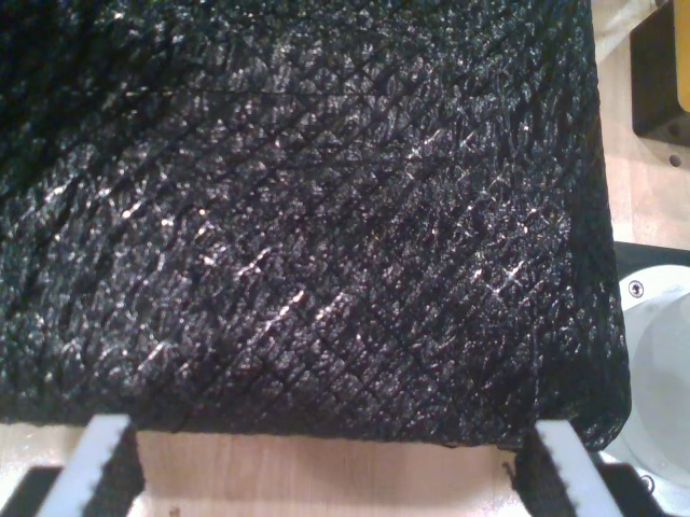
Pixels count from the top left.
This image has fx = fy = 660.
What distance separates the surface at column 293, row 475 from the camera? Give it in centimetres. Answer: 28.4 cm
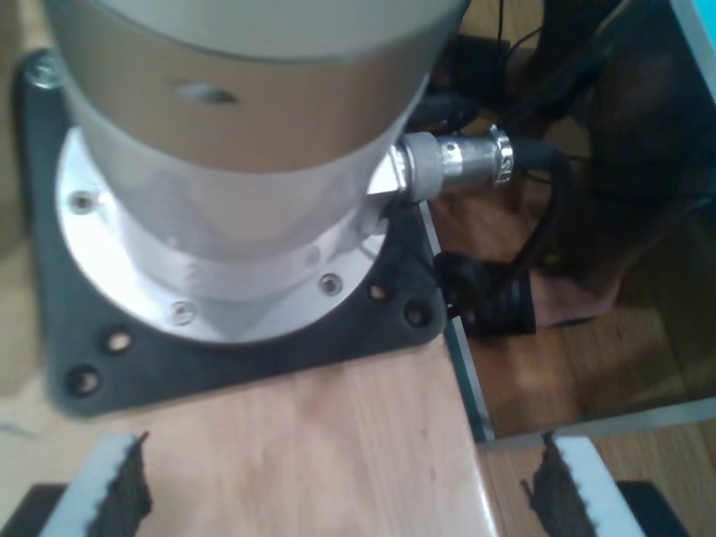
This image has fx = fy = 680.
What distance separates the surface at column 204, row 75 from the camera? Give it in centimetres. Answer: 11.7 cm
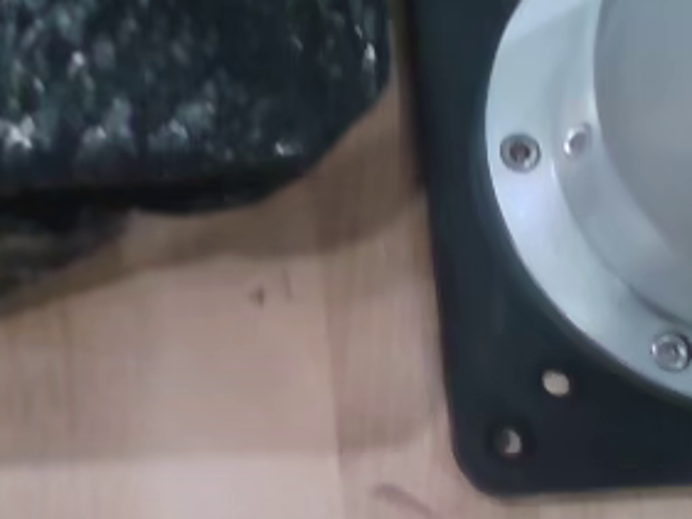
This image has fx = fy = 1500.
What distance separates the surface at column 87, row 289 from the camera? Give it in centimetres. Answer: 33.4 cm
